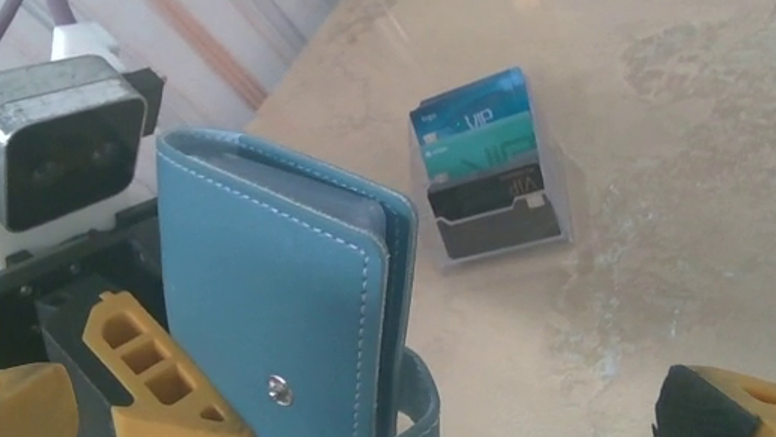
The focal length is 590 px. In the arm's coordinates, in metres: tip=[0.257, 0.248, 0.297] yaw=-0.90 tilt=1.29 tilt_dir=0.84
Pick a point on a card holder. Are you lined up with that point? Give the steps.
Card holder: pixel (287, 250)
Going straight down, the gripper lands: below the image
Error right in the image ≈ -0.020 m
Error up in the image ≈ 0.036 m
Image right, in the arm's axes = (cos(yaw), sin(yaw)) = (cos(-0.90), sin(-0.90)) = (0.622, -0.783)
Image up, in the arm's axes = (-sin(yaw), cos(yaw)) = (0.783, 0.622)
Move = error right × image right + error up × image up = -0.020 × (0.622, -0.783) + 0.036 × (0.783, 0.622) = (0.016, 0.038) m
New position = tip + move = (0.257, 0.248) + (0.016, 0.038) = (0.273, 0.286) m
Distance to move = √(0.016² + 0.038²) = 0.041 m
Lined up (within 0.02 m)? 0.041 ≥ 0.02, so no
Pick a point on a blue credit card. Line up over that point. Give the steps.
Blue credit card: pixel (491, 99)
Going straight down, the gripper lands: below the image
Error right in the image ≈ -0.019 m
Error up in the image ≈ 0.320 m
Image right, in the arm's axes = (cos(yaw), sin(yaw)) = (cos(-0.90), sin(-0.90)) = (0.622, -0.783)
Image up, in the arm's axes = (-sin(yaw), cos(yaw)) = (0.783, 0.622)
Move = error right × image right + error up × image up = -0.019 × (0.622, -0.783) + 0.320 × (0.783, 0.622) = (0.239, 0.214) m
New position = tip + move = (0.257, 0.248) + (0.239, 0.214) = (0.496, 0.462) m
Distance to move = √(0.239² + 0.214²) = 0.321 m
Lined up to begin with (within 0.02 m)? 0.321 ≥ 0.02, so no
